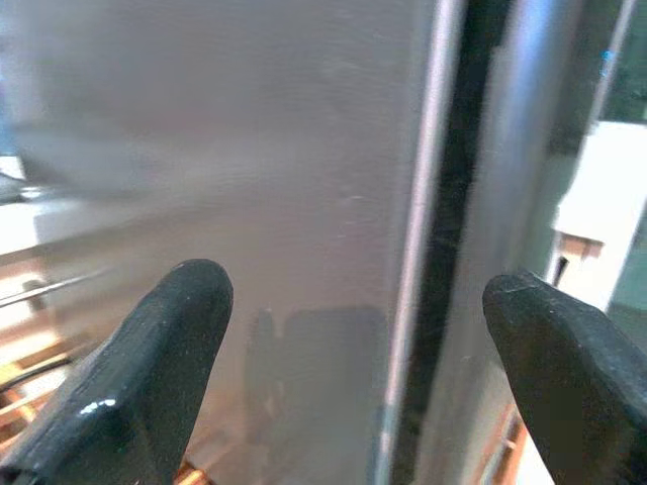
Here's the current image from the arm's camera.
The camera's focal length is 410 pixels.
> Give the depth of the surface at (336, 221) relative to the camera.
17.1 centimeters or so.
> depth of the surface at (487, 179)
14.0 centimeters or so.
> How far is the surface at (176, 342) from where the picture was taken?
I'd estimate 7.0 centimeters.
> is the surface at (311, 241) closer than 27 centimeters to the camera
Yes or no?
Yes.
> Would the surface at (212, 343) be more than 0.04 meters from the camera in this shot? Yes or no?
Yes.
